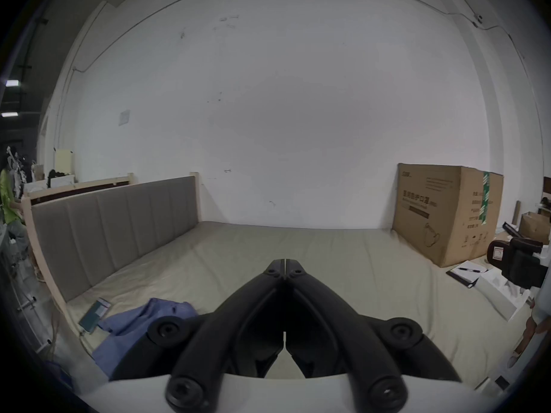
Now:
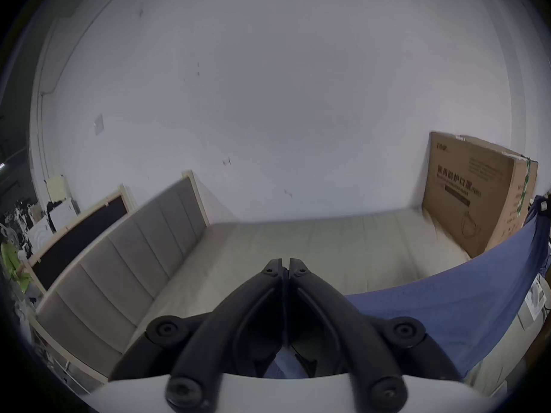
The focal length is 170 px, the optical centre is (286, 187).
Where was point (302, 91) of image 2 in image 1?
[294, 124]
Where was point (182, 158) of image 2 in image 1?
[192, 161]
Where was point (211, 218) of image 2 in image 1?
[204, 215]
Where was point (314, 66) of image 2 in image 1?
[305, 107]
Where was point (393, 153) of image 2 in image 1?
[363, 179]
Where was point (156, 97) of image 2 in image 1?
[183, 108]
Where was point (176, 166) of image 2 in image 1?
[185, 166]
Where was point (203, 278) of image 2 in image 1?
[188, 251]
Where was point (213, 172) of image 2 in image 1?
[215, 177]
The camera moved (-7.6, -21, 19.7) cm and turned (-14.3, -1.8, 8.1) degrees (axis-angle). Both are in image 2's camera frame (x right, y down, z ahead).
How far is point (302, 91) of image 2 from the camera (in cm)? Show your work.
Match in image 1: (294, 124)
Lens distortion: too large to triangulate
Estimated depth ~ 77.4 cm
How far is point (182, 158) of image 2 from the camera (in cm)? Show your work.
Match in image 1: (192, 161)
Lens distortion: too large to triangulate
Estimated depth ~ 95.9 cm
